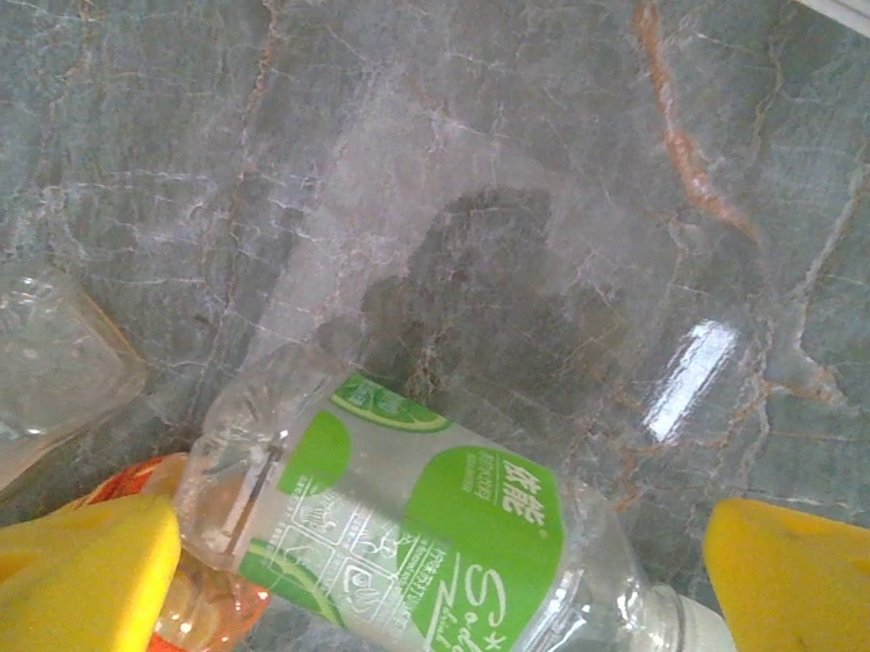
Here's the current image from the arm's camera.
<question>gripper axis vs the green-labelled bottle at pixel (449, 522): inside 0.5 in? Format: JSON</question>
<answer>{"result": false}</answer>
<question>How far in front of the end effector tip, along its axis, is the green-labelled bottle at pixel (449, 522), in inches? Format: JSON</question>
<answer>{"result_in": 1.0}</answer>
